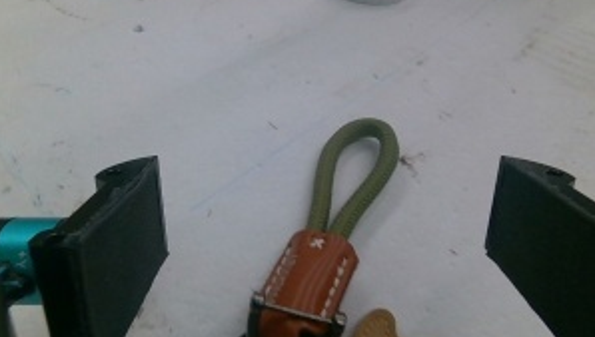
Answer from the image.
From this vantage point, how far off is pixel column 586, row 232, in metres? 0.076
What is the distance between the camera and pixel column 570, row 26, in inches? 11.0
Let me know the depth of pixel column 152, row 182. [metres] 0.095
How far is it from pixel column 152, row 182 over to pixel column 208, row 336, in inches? 2.2
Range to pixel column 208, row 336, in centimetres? 12.5
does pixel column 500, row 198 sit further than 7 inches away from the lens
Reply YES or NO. NO
